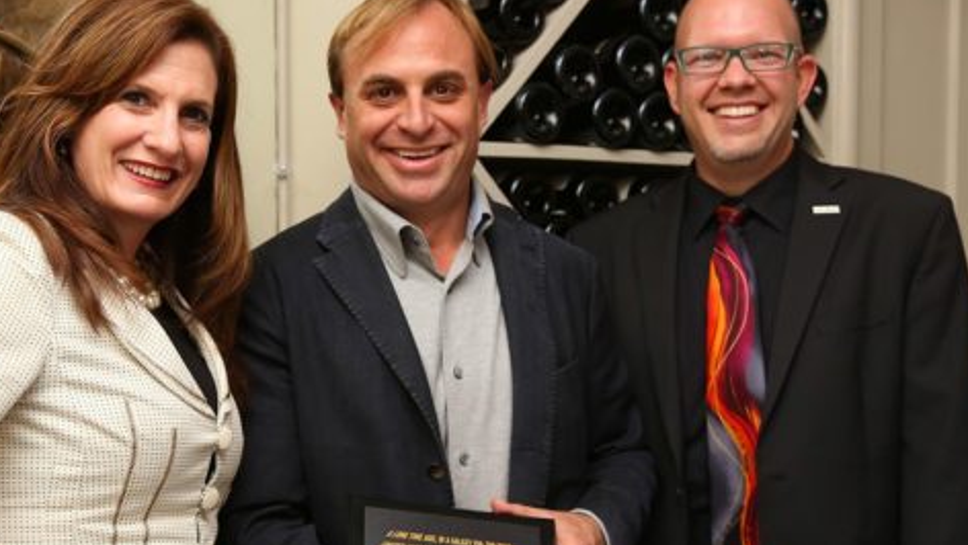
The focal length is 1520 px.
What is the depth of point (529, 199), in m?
2.977
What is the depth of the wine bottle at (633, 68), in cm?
300.2
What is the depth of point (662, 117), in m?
3.049
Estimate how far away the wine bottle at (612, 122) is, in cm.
299.8
